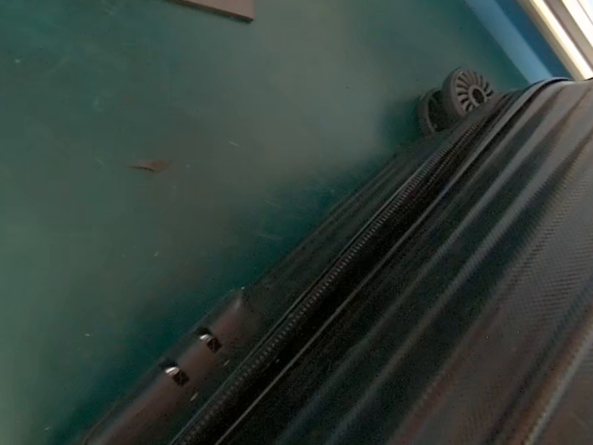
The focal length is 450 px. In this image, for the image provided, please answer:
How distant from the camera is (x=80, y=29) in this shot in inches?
9.38

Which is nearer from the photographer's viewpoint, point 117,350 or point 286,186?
point 117,350

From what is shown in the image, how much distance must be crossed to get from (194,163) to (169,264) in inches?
2.12

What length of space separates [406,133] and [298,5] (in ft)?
0.385

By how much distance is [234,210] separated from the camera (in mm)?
274

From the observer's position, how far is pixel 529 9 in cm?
35.8

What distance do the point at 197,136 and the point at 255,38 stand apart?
72 mm

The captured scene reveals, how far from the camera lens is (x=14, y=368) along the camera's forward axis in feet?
0.740

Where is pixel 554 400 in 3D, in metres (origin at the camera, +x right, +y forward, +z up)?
(0.063, 0.106, -0.040)

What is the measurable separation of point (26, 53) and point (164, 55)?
2.52 inches

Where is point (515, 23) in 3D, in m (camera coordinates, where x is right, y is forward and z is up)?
(0.200, 0.379, 0.169)

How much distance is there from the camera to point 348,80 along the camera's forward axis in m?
0.315

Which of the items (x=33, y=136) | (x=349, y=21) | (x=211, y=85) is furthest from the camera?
(x=349, y=21)

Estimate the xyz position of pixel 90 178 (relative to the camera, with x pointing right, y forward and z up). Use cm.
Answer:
(-10.1, 24.0, 2.2)

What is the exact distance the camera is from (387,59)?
13.07 inches

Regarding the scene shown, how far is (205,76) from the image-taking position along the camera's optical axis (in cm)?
26.8

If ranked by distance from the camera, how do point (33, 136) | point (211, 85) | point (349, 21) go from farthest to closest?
1. point (349, 21)
2. point (211, 85)
3. point (33, 136)

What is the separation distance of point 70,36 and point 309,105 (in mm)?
138

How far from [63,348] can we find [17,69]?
12.5cm

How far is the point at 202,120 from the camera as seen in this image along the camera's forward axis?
0.873ft

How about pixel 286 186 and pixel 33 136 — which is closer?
pixel 33 136

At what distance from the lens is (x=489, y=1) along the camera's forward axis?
37.0 centimetres
